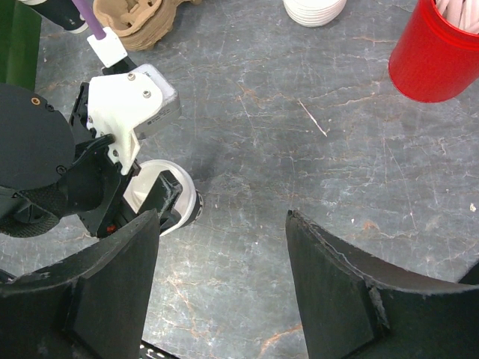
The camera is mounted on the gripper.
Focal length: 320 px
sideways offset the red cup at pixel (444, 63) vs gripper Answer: 9.3 inches right
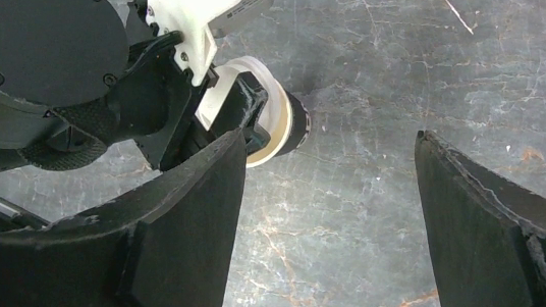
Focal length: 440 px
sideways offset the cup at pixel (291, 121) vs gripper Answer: 1.4 inches left
